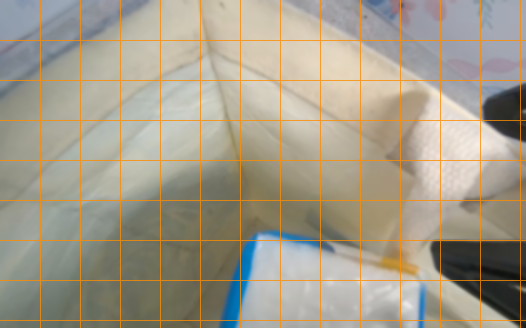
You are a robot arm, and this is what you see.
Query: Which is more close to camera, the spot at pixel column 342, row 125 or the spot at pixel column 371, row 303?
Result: spot at pixel column 371, row 303
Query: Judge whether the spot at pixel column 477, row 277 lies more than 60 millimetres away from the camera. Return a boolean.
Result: true
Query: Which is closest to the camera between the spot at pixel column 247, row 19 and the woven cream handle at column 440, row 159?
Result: woven cream handle at column 440, row 159
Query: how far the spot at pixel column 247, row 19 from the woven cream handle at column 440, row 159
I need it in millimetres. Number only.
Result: 83
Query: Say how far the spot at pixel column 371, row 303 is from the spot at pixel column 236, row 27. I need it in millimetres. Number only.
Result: 103
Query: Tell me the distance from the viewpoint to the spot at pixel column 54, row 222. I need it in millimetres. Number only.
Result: 128
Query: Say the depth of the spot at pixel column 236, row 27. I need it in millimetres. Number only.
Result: 129
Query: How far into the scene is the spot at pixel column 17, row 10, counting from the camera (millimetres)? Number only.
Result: 449
